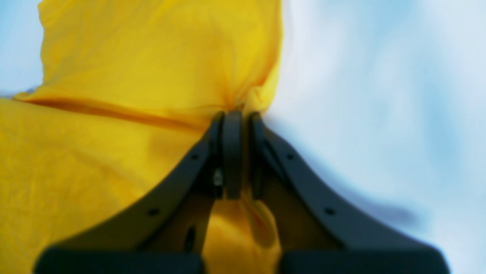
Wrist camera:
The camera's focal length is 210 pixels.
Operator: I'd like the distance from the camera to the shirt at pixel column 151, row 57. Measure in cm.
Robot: 14.0 cm
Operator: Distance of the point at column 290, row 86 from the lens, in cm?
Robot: 13.7 cm
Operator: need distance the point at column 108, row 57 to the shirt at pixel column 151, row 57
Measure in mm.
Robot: 34 mm
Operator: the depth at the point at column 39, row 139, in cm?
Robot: 15.0 cm
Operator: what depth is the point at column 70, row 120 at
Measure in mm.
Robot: 147 mm
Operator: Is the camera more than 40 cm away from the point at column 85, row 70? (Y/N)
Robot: N
